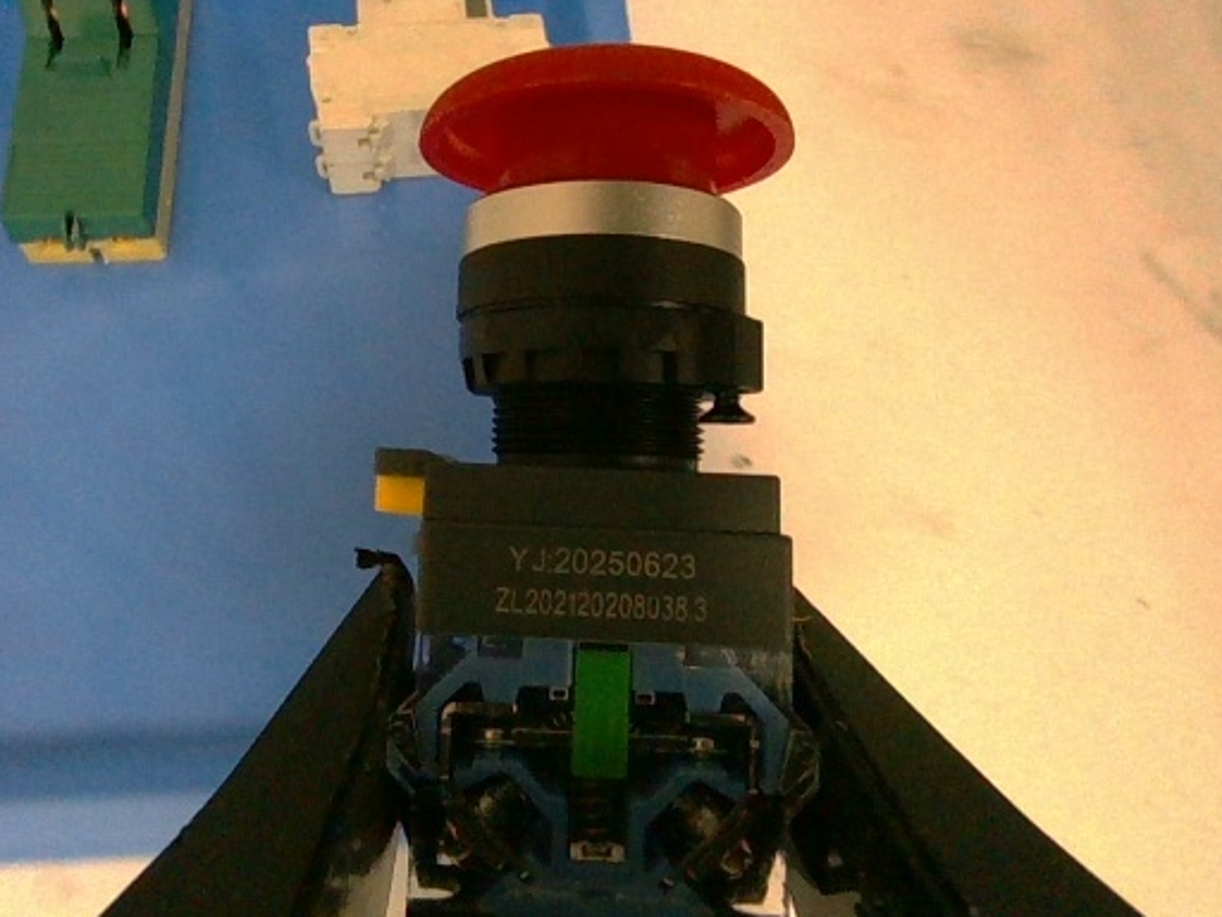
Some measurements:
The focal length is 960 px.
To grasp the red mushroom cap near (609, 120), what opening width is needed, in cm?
1.2
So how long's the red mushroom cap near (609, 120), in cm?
3.3
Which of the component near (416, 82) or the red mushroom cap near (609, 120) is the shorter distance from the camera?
red mushroom cap
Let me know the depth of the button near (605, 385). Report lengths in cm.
8.2
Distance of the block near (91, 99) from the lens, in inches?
11.6
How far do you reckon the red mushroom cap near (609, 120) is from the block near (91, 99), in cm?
25.6
